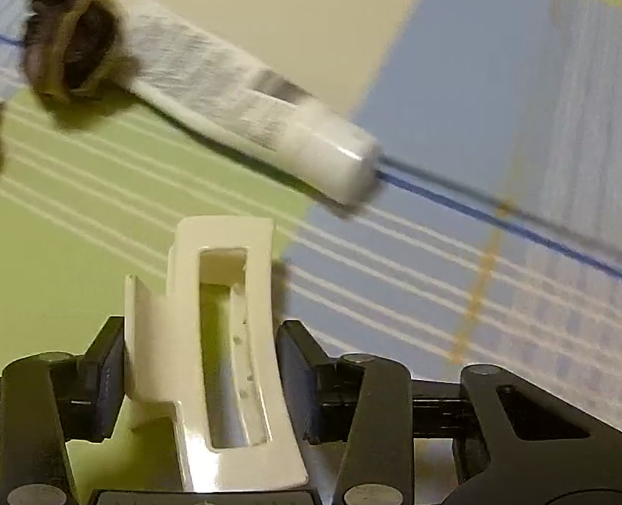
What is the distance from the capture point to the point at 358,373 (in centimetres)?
10.1

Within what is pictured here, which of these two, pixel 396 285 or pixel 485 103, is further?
pixel 485 103

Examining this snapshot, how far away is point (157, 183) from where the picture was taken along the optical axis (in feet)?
0.694

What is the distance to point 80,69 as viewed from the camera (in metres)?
0.211

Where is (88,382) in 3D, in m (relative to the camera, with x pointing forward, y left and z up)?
(0.097, 0.039, -0.024)

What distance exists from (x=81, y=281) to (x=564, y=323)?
0.564ft

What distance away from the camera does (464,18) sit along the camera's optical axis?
0.263 meters

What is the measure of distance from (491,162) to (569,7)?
12.9cm

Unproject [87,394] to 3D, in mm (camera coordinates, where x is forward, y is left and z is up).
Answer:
(94, 38, -26)

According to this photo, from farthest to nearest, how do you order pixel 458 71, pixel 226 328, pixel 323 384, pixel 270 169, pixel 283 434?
1. pixel 458 71
2. pixel 270 169
3. pixel 226 328
4. pixel 283 434
5. pixel 323 384

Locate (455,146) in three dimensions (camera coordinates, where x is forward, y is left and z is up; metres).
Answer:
(0.226, -0.059, 0.041)

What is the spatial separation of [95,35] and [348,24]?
0.382 feet

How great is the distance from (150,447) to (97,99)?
148mm

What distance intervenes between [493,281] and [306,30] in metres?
0.141

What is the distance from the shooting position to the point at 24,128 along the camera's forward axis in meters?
0.220

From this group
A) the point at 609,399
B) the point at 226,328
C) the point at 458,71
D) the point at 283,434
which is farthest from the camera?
the point at 458,71

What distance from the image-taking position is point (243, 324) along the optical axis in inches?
5.98

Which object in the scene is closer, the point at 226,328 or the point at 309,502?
the point at 309,502

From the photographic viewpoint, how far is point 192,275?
0.492 ft

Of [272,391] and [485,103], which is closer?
[272,391]

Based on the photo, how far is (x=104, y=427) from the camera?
0.317 ft

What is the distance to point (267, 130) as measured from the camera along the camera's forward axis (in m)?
0.204

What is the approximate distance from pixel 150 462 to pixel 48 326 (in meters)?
0.059
